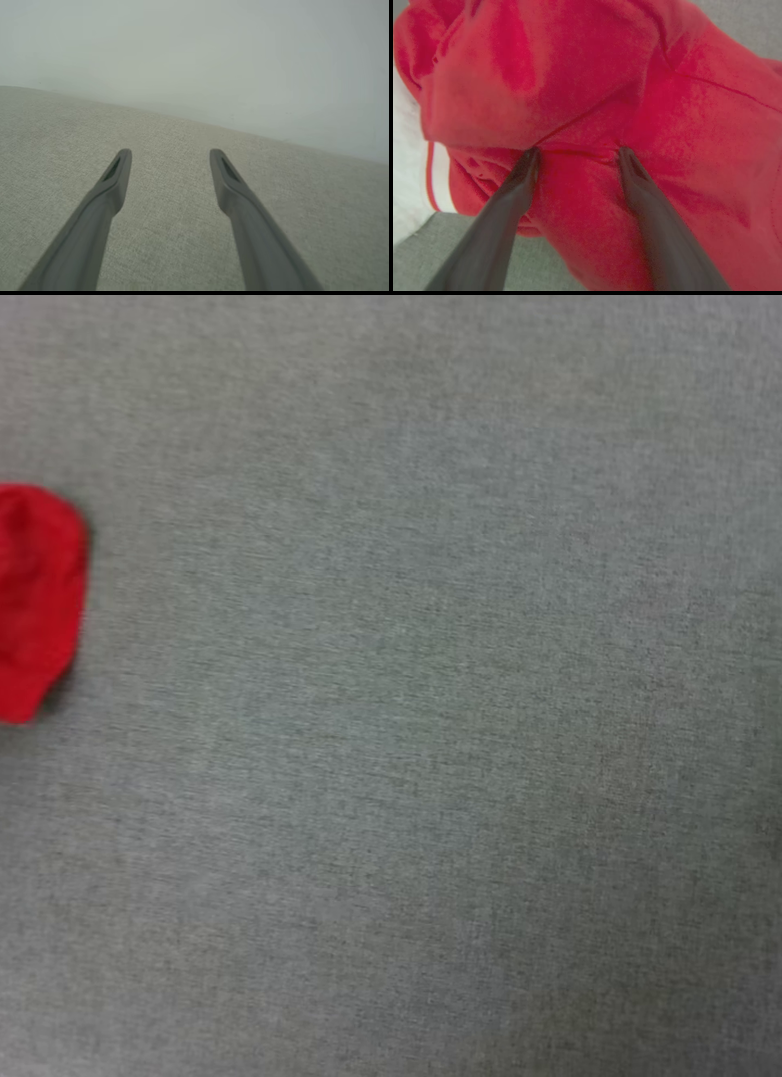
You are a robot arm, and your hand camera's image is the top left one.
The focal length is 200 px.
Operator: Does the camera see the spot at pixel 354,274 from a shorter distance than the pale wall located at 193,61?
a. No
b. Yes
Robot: b.
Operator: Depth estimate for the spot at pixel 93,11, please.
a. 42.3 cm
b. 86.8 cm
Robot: a.
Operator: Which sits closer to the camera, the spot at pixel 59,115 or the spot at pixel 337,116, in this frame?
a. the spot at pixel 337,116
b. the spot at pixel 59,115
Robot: b.
